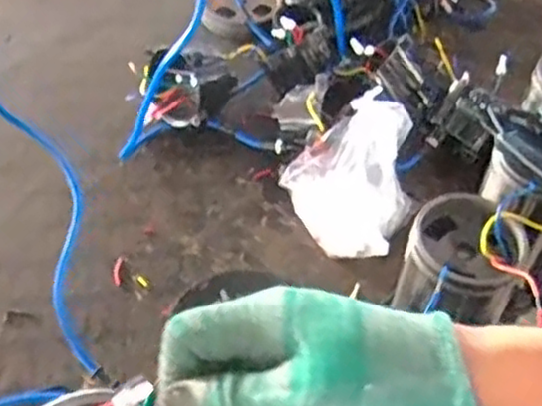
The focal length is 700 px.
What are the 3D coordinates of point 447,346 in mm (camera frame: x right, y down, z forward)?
(72, 59, 287)

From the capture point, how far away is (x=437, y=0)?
1.01 m

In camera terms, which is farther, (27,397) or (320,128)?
(320,128)

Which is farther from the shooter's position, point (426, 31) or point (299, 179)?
point (426, 31)

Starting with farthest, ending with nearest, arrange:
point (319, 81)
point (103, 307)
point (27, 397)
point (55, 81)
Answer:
point (55, 81) → point (319, 81) → point (103, 307) → point (27, 397)

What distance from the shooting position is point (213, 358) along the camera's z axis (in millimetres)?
307

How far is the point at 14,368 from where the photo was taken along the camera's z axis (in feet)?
2.16

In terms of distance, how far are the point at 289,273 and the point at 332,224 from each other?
0.07 meters

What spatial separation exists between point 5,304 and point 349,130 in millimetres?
386

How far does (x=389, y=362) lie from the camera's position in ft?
0.92

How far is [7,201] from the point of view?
79.9 cm

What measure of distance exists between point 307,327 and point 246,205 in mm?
497

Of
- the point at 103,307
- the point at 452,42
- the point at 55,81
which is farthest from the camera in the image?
the point at 452,42

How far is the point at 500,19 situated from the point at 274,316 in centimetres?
87.9

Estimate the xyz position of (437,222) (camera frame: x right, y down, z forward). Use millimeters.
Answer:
(136, 16, 571)

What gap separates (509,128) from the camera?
0.60 m

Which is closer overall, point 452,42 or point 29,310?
point 29,310

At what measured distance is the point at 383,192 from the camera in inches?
29.20

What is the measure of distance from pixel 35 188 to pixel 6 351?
20.6 centimetres

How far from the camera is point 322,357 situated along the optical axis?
0.28 m

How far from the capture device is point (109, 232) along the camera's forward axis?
0.75m

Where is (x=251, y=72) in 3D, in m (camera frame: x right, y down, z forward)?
(-0.026, -0.173, 0.922)

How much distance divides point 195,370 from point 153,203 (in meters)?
0.52
